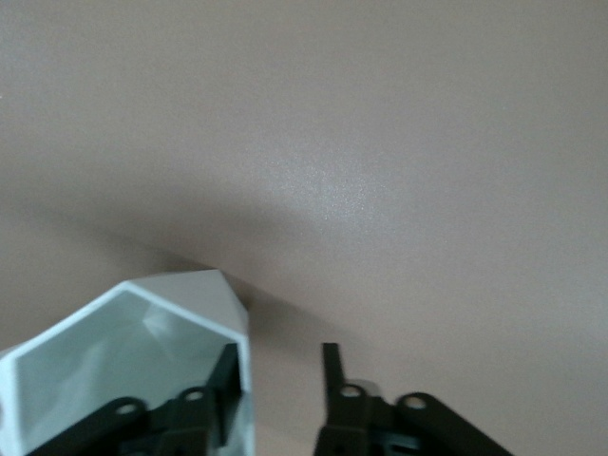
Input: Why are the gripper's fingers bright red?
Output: The gripper's fingers are black, not bright red.
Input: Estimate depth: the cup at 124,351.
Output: About 0.185 m.
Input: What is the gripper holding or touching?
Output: Possibly touching an angular white object.
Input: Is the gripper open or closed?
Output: It's open.
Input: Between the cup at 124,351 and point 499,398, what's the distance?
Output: About 0.222 m.
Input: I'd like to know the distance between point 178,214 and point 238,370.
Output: About 0.096 m.
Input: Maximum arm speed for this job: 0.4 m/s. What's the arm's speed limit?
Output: 0.4 m/s
